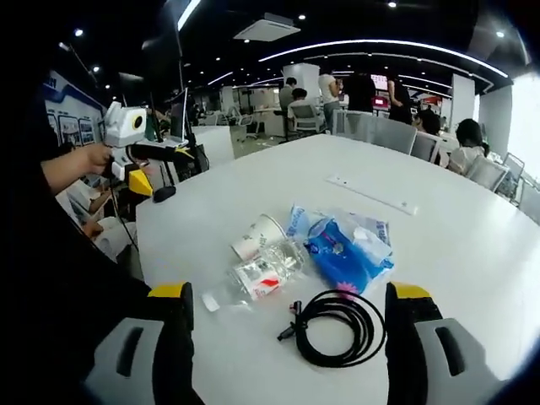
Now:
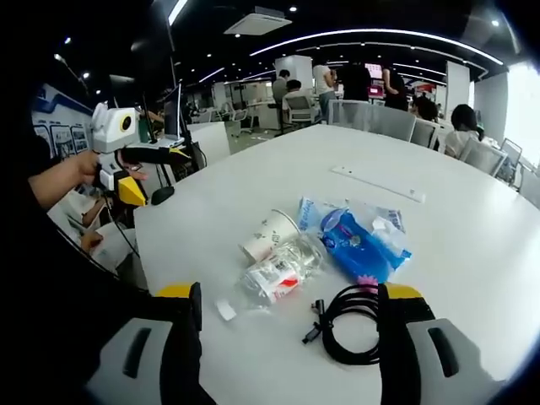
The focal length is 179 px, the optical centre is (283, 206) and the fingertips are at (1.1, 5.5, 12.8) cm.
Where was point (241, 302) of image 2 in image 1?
[224, 296]
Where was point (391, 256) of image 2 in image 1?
[369, 266]
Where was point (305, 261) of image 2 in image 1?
[287, 263]
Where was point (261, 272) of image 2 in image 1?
[244, 269]
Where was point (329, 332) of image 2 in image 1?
[302, 332]
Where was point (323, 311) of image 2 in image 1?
[299, 312]
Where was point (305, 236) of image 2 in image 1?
[291, 241]
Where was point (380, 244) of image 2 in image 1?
[360, 253]
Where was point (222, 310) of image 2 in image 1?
[206, 302]
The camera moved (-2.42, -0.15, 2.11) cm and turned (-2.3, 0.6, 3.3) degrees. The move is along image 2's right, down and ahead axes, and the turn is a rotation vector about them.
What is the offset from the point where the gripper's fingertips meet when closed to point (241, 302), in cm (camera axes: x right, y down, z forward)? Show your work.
In image 1: (224, 296)
Lens distortion: too large to triangulate
Depth by eye ≈ 24.1 cm
Right of the camera ≈ -6.5 cm
Down from the camera ≈ 14.8 cm
From the fingertips = (right, down, depth) − fingertips = (-6.5, 14.8, 24.1) − (1.1, 5.5, 12.8) = (-7.6, 9.3, 11.3) cm
Would closing now pinch that exact spot? no
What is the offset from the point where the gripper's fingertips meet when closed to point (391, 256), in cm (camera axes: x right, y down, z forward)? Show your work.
In image 1: (369, 266)
Lens distortion: too large to triangulate
Depth by eye ≈ 20.9 cm
Right of the camera ≈ 15.0 cm
Down from the camera ≈ 7.0 cm
From the fingertips = (right, down, depth) − fingertips = (15.0, 7.0, 20.9) − (1.1, 5.5, 12.8) = (13.9, 1.5, 8.1) cm
Would closing now pinch that exact spot? no
